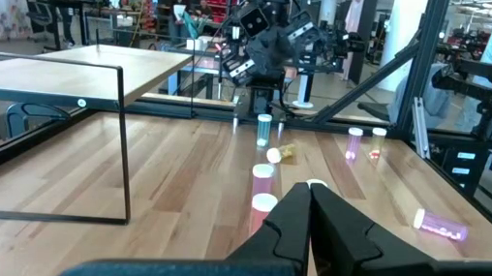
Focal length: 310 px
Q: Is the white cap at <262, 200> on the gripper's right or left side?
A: left
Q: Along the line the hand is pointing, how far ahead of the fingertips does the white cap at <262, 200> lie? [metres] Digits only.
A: 0.198
